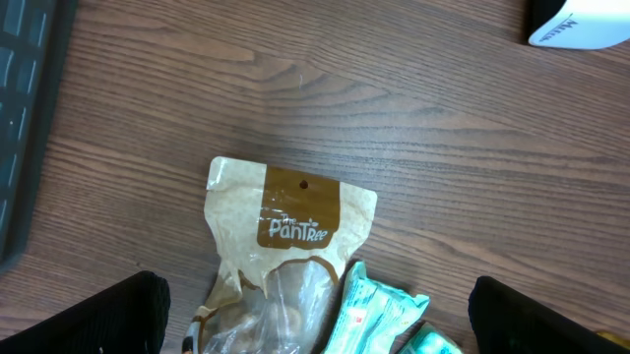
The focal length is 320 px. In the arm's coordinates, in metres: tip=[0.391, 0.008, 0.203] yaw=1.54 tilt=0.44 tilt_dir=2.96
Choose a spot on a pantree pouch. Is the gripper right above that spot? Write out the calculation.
Pantree pouch: pixel (289, 217)
Going straight down, the gripper lands at: (299, 216)
Error right in the picture ≈ -0.008 m
Error up in the picture ≈ -0.001 m
Picture right, in the arm's axes = (cos(yaw), sin(yaw)) = (cos(1.54), sin(1.54)) = (0.031, 1.000)
Picture up, in the arm's axes = (-sin(yaw), cos(yaw)) = (-1.000, 0.031)
Move = error right × picture right + error up × picture up = -0.008 × (0.031, 1.000) + (-0.001) × (-1.000, 0.031) = (0.001, -0.008) m
New position = tip + move = (0.391, 0.008) + (0.001, -0.008) = (0.392, 0.000) m
Length of the move = √(0.001² + (-0.008)²) = 0.008 m
Lined up (within 0.02 m)? 0.008 < 0.02, so yes
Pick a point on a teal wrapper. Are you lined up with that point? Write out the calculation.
Teal wrapper: pixel (425, 338)
Going straight down, the gripper lands at: (299, 216)
Error right in the picture ≈ 0.119 m
Error up in the picture ≈ -0.117 m
Picture right, in the arm's axes = (cos(yaw), sin(yaw)) = (cos(1.54), sin(1.54)) = (0.031, 1.000)
Picture up, in the arm's axes = (-sin(yaw), cos(yaw)) = (-1.000, 0.031)
Move = error right × picture right + error up × picture up = 0.119 × (0.031, 1.000) + (-0.117) × (-1.000, 0.031) = (0.121, 0.115) m
New position = tip + move = (0.391, 0.008) + (0.121, 0.115) = (0.512, 0.123) m
Length of the move = √(0.121² + 0.115²) = 0.167 m
Lined up (within 0.02 m)? 0.167 ≥ 0.02, so no
